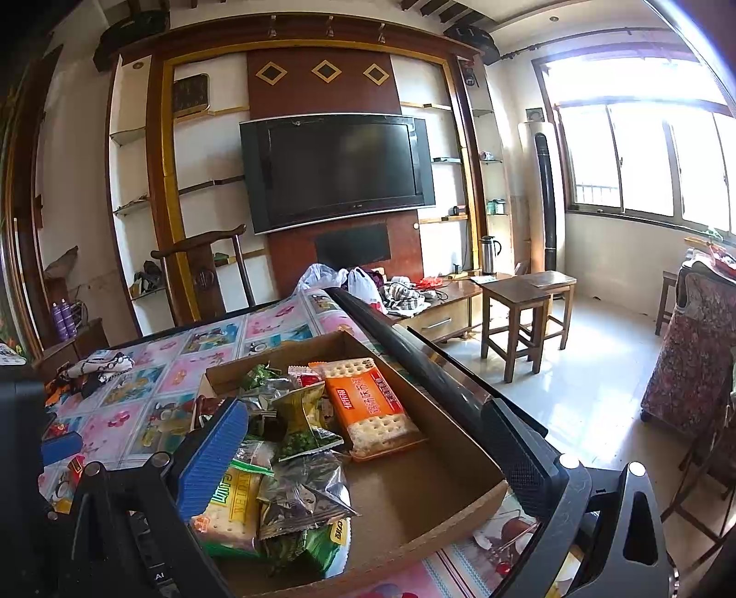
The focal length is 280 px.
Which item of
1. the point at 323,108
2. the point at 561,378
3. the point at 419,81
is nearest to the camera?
the point at 561,378

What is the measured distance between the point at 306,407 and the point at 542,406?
1382 millimetres

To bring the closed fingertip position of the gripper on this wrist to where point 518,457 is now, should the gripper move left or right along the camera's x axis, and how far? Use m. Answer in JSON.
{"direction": "right", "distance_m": 0.046}

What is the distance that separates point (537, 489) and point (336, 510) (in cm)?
12.1

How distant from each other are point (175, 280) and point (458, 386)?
5.238ft

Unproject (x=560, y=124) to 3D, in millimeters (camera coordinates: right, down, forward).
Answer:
(2065, -2026, 1893)

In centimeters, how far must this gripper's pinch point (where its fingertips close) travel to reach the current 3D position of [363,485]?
11.1

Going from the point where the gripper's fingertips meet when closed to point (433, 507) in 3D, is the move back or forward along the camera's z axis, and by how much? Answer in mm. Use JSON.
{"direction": "forward", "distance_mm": 34}

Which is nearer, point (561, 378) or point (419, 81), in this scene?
point (561, 378)

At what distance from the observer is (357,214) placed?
5.568 feet

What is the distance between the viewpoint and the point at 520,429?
0.248ft

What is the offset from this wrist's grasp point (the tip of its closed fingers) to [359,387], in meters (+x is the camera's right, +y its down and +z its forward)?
(-0.005, 0.027, 0.126)

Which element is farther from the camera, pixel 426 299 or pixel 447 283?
pixel 447 283

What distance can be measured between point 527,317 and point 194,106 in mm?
2469

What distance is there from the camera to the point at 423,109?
1755mm

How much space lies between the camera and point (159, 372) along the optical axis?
426mm

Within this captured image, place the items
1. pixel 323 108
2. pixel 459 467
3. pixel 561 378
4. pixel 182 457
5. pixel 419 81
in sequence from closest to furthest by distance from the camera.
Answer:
1. pixel 182 457
2. pixel 459 467
3. pixel 561 378
4. pixel 323 108
5. pixel 419 81

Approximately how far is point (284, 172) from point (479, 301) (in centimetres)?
153.3

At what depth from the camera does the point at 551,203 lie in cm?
204.0

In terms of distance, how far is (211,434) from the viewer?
2.99 inches

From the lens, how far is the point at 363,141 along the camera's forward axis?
153.8cm

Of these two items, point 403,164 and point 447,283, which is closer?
point 403,164

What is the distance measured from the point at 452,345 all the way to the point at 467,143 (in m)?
1.668

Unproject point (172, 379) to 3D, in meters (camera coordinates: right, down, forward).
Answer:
(-0.324, 0.105, 0.394)

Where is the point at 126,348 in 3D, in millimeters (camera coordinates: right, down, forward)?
(-657, 85, 576)

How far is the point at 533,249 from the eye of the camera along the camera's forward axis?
239.7cm

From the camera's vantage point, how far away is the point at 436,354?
39.7 cm
